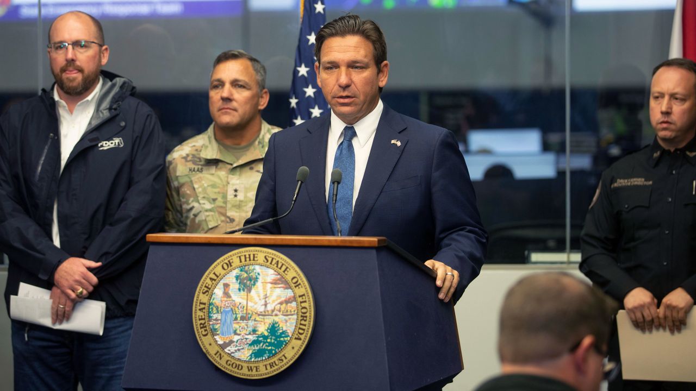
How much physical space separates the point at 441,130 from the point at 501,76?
5.39m

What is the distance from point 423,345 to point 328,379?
0.41 meters

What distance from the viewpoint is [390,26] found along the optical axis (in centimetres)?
1116

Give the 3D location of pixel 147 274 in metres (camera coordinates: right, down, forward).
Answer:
(-0.54, 0.21, 4.56)

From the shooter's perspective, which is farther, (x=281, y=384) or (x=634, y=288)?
(x=634, y=288)

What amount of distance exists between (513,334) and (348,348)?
3.50 ft

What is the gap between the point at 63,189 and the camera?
7.66m

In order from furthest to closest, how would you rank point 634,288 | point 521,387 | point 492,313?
point 492,313
point 634,288
point 521,387

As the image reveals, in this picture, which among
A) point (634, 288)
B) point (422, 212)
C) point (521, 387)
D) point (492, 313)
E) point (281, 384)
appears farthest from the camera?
point (492, 313)

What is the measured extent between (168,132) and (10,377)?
74.2 inches

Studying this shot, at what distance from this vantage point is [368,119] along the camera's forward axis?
5.80m

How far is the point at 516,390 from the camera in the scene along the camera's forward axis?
114 inches

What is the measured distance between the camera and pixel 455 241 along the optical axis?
5.37m

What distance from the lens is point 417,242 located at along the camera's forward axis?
5.64 meters

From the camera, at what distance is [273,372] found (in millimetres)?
4211

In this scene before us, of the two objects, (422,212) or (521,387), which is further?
(422,212)

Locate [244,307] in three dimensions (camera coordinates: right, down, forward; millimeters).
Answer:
(-259, 279, 4254)

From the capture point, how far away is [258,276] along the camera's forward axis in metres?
4.27

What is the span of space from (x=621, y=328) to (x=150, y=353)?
12.5 ft

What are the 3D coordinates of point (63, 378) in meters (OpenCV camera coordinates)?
(-1.29, 0.83, 7.72)

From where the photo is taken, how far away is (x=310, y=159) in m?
5.69

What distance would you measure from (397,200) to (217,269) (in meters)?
1.26

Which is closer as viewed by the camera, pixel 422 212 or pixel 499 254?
pixel 422 212
